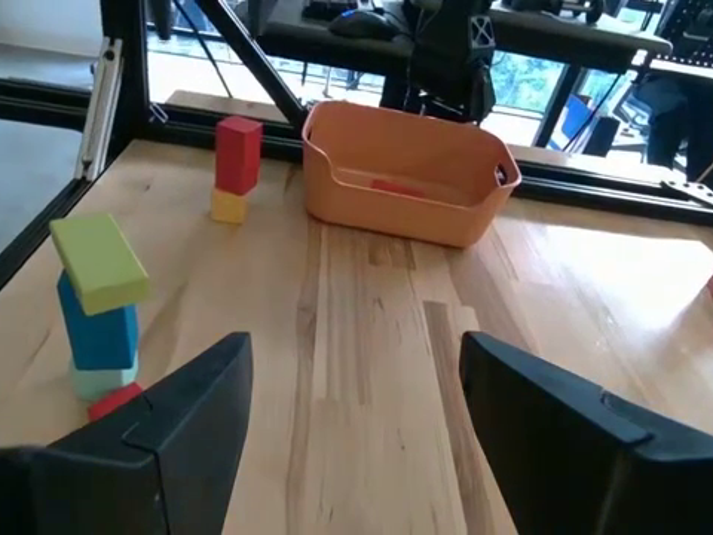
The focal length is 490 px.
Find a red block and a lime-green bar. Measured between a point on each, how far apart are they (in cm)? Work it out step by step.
Red block: pixel (236, 131), depth: about 40.6 cm
Lime-green bar: pixel (101, 262), depth: about 22.2 cm
Offset in the image plane: about 11.7 cm
Depth offset = 40.6 - 22.2 = 18.4 cm
Total distance = sqrt(offset in the image plane^2 + depth offset^2) = sqrt(11.7^2 + 18.4^2) = 21.8 cm
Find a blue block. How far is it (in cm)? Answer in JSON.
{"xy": [104, 333], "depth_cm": 24.7}
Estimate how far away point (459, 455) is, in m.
0.293
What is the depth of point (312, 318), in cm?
36.9
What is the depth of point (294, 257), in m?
0.427
